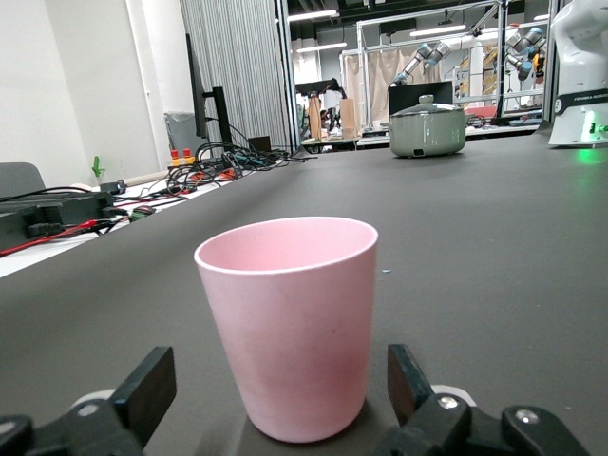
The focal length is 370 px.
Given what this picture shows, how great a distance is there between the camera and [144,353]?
0.756 feet

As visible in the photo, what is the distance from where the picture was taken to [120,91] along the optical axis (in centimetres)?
261.1

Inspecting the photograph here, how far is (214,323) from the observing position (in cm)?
26.2

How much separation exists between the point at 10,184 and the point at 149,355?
8.242 feet

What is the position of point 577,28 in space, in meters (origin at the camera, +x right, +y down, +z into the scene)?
(0.735, -0.556, 0.997)

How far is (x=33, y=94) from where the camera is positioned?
2410 mm

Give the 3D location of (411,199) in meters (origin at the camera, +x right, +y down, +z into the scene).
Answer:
(0.169, -0.052, 0.595)

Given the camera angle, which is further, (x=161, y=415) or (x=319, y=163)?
(x=319, y=163)

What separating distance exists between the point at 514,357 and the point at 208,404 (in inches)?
6.23

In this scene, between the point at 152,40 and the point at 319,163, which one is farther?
the point at 152,40

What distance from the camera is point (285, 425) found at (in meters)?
0.150

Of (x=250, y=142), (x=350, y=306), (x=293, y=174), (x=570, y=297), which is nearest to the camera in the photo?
(x=350, y=306)

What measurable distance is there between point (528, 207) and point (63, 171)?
295.7 centimetres

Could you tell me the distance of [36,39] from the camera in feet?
8.048

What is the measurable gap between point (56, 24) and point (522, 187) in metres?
3.198

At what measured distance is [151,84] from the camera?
8.417ft

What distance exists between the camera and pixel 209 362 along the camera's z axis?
0.215 meters

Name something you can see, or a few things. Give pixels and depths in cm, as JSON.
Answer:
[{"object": "white wall", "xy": [86, 86], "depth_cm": 264.9}]
